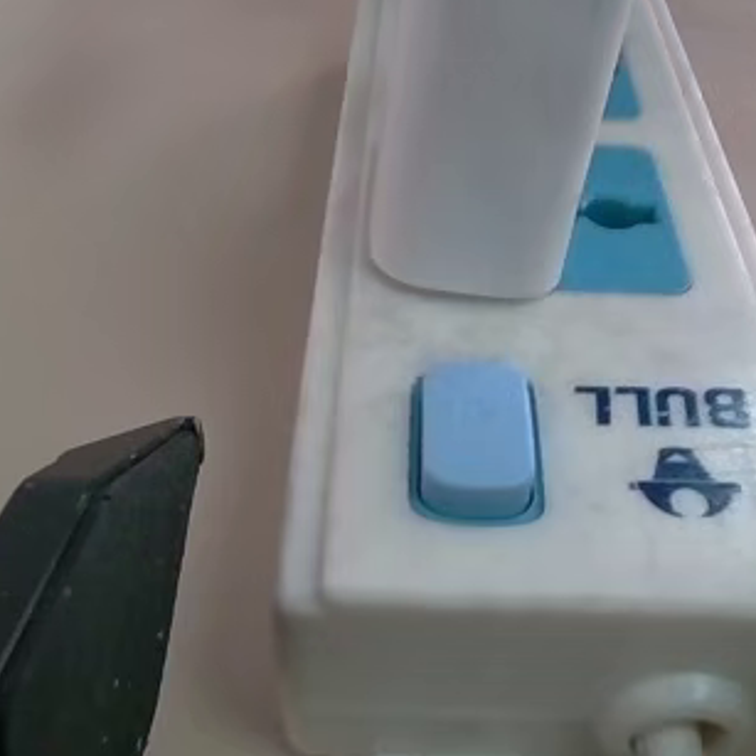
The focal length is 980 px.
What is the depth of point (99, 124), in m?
0.20
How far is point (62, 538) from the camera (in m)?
0.07
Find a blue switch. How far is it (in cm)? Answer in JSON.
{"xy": [474, 442], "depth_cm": 9.6}
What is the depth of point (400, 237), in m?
0.11
